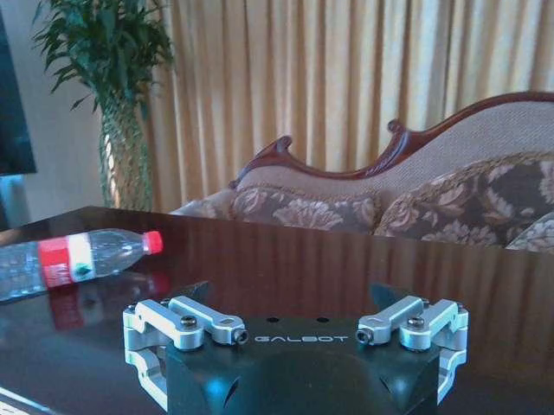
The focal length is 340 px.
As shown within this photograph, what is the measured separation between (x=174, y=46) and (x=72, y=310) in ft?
8.247

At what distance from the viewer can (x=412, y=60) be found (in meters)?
1.931

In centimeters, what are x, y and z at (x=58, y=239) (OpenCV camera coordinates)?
(-27.0, 3.9, 42.1)

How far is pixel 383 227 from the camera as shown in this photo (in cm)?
144.9

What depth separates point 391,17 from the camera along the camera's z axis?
192.0cm

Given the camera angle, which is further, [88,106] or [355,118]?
[88,106]

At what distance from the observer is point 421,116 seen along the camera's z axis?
196.4 cm

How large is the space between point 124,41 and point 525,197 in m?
2.018

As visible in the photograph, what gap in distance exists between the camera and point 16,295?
0.399m

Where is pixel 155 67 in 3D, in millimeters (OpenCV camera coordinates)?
(-894, -1072, 2551)

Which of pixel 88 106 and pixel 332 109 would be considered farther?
pixel 88 106

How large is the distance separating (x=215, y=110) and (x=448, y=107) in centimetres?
155.2

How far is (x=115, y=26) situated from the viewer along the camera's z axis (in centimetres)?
167.4

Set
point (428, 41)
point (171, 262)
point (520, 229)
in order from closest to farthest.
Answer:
point (171, 262) < point (520, 229) < point (428, 41)

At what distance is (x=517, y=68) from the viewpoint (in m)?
1.808

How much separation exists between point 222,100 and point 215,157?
0.428m

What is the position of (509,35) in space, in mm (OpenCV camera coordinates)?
(1259, -932, 1798)

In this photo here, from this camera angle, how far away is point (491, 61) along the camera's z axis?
1871 mm

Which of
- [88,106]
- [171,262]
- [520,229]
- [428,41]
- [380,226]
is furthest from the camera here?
[88,106]

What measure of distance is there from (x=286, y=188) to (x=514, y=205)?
0.945 meters

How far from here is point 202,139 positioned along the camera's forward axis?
2.564 meters

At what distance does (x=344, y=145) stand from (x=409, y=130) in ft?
2.092

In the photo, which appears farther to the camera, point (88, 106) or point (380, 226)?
point (88, 106)
